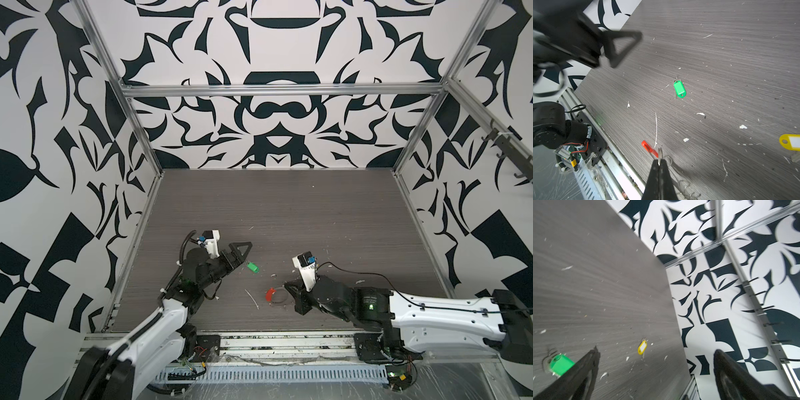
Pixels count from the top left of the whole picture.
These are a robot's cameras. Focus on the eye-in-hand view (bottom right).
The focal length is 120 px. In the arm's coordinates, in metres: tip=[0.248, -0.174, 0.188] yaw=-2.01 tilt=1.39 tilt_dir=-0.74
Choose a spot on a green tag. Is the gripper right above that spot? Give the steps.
Green tag: pixel (561, 364)
Going straight down, the gripper lands at: (538, 379)
Error right in the picture ≈ 0.017 m
Error up in the picture ≈ 0.020 m
Picture right, in the arm's axes = (cos(yaw), sin(yaw)) = (cos(-2.01), sin(-2.01)) = (-0.425, -0.905)
Picture up, in the arm's axes = (-sin(yaw), cos(yaw)) = (0.905, -0.425)
Move = error right · picture right + error up · picture up = 0.017 · (-0.425, -0.905) + 0.020 · (0.905, -0.425) = (0.011, -0.024) m
New position = tip + move = (0.248, -0.174) + (0.011, -0.024) = (0.259, -0.198) m
Distance to move = √(0.011² + (-0.024)²) = 0.026 m
Lined up (within 0.02 m)? 0.026 ≥ 0.02, so no
